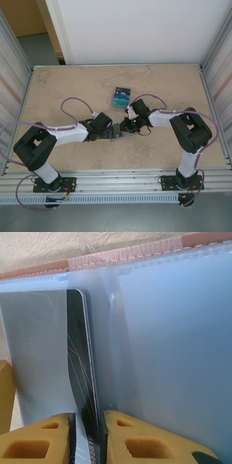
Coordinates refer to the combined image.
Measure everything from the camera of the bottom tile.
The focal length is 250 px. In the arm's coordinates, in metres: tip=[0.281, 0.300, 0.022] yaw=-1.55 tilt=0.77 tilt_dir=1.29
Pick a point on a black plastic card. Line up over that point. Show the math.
Black plastic card: at (79, 353)
Spot straight below the gripper: (96, 417)
Error right in the image ≈ -0.008 m
Error up in the image ≈ 0.024 m
Image right, in the arm's axes = (cos(yaw), sin(yaw)) = (cos(-1.55), sin(-1.55)) = (0.021, -1.000)
Image up, in the arm's axes = (-sin(yaw), cos(yaw)) = (1.000, 0.021)
Move = error right × image right + error up × image up = -0.008 × (0.021, -1.000) + 0.024 × (1.000, 0.021) = (0.024, 0.009) m
New position = tip + move = (0.281, 0.300) + (0.024, 0.009) = (0.305, 0.309) m
Length of the move = √(0.024² + 0.009²) = 0.026 m
Lined up to begin with (within 0.02 m)? 0.026 ≥ 0.02, so no
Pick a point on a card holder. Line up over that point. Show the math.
Card holder: at (191, 346)
Spot straight below the gripper: (96, 417)
Error right in the image ≈ 0.033 m
Error up in the image ≈ 0.036 m
Image right, in the arm's axes = (cos(yaw), sin(yaw)) = (cos(-1.55), sin(-1.55)) = (0.021, -1.000)
Image up, in the arm's axes = (-sin(yaw), cos(yaw)) = (1.000, 0.021)
Move = error right × image right + error up × image up = 0.033 × (0.021, -1.000) + 0.036 × (1.000, 0.021) = (0.037, -0.032) m
New position = tip + move = (0.281, 0.300) + (0.037, -0.032) = (0.318, 0.268) m
Length of the move = √(0.037² + (-0.032)²) = 0.049 m
Lined up to begin with (within 0.02 m)? 0.049 ≥ 0.02, so no
